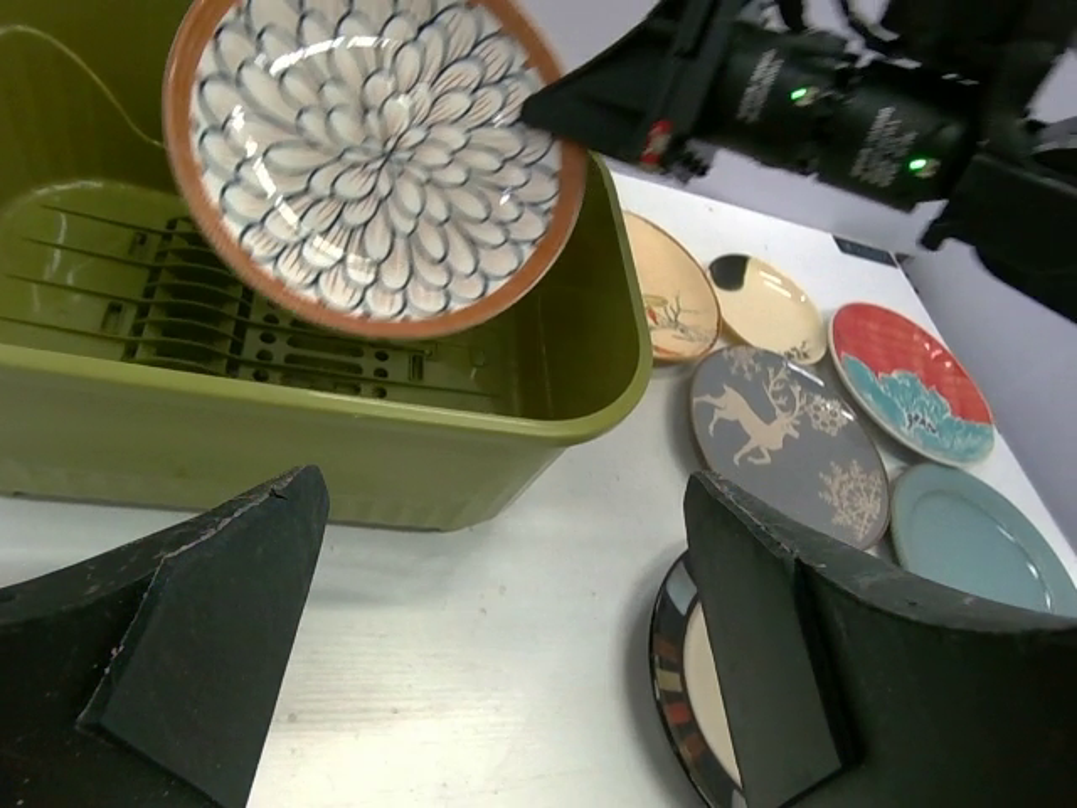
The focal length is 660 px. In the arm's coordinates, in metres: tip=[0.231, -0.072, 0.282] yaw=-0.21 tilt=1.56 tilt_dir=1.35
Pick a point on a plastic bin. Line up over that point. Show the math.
Plastic bin: at (159, 386)
Going straight down, the gripper lands at: (320, 734)
Error right in the image ≈ -0.099 m
Error up in the image ≈ 0.078 m
Image right, in the arm's axes = (cos(yaw), sin(yaw)) = (cos(-0.21), sin(-0.21)) = (0.978, -0.208)
Image up, in the arm's axes = (-sin(yaw), cos(yaw)) = (0.208, 0.978)
Move = error right × image right + error up × image up = -0.099 × (0.978, -0.208) + 0.078 × (0.208, 0.978) = (-0.081, 0.097) m
New position = tip + move = (0.231, -0.072) + (-0.081, 0.097) = (0.150, 0.025) m
Distance to move = √((-0.081)² + 0.097²) = 0.126 m
Already lined up (within 0.02 m)? 0.126 ≥ 0.02, so no
